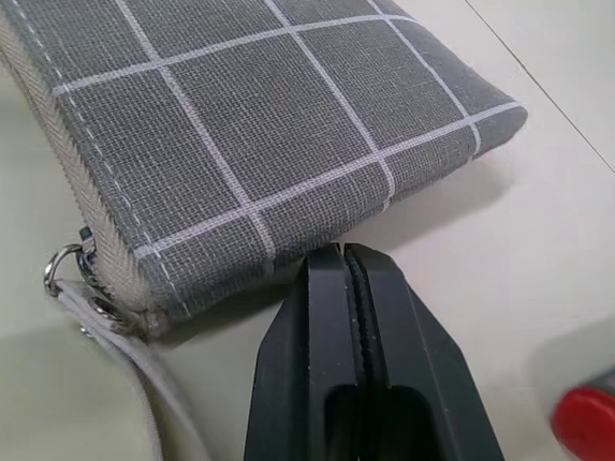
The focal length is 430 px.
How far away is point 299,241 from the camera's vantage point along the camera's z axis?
0.271 ft

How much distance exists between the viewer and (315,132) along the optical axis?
0.304 ft

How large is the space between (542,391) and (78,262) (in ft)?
0.41

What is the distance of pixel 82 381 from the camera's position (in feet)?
0.28

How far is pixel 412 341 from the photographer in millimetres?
64

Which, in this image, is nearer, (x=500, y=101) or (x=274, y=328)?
(x=274, y=328)

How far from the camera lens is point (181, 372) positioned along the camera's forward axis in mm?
90

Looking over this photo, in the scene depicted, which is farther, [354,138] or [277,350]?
[354,138]

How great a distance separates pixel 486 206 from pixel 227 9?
102mm

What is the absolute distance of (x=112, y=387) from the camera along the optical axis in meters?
0.09

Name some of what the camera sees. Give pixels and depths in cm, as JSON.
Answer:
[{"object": "grid pouch", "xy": [239, 124], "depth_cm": 9.0}]

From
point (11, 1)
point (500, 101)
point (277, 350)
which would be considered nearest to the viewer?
point (277, 350)

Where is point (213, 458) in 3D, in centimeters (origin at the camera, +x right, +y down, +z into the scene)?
(-1.9, 4.5, 8.3)

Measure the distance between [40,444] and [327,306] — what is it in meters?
0.06

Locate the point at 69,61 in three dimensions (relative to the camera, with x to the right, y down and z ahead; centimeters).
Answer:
(-4.9, -3.5, 8.5)

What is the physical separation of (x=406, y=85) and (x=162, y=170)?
68mm

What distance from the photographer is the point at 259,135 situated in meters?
0.09

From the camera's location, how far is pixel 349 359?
60 millimetres
